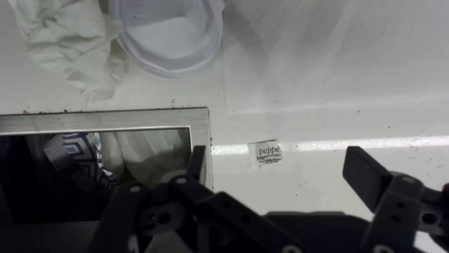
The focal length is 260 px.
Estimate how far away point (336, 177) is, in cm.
24.8
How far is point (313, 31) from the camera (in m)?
0.202
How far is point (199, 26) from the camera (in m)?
0.188
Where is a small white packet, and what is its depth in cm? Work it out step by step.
Position in the image: (265, 153)
Edge pixels: (250, 156), (281, 150)
Size in pixels = sqrt((281 - 250)**2 + (156 - 150)**2) = 32 px
Actual size ~ 2.9 cm
Depth = focal length * actual size / size in pixels = 260 * 2.9 / 32 = 23.6 cm
